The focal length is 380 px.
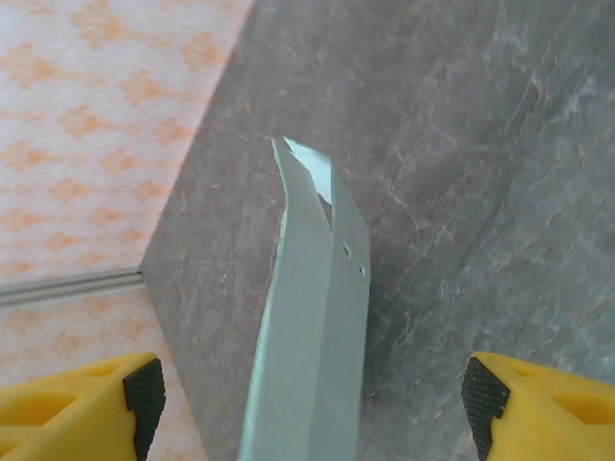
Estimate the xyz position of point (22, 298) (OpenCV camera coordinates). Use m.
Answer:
(-0.557, 0.137, 0.718)

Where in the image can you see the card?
(312, 327)

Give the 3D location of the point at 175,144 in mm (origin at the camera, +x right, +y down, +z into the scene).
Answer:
(-224, -137, 617)

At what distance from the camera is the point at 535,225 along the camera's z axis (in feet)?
0.86

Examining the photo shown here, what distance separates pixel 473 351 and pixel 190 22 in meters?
0.48

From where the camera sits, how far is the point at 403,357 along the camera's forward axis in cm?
35.1

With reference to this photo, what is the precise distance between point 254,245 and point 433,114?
0.960 ft

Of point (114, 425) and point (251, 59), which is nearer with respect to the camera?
point (114, 425)

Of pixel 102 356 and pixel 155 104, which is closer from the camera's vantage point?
pixel 155 104

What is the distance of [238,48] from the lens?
1.648 ft

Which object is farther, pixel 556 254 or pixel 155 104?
pixel 155 104

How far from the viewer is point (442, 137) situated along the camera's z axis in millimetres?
307

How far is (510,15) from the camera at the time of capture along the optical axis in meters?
0.26

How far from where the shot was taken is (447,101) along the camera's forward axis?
11.88 inches

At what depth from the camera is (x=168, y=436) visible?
28.23 inches

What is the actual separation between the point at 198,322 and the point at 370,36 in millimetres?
519

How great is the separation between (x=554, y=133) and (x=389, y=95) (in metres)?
0.14

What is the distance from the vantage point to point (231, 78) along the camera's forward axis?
0.52 meters
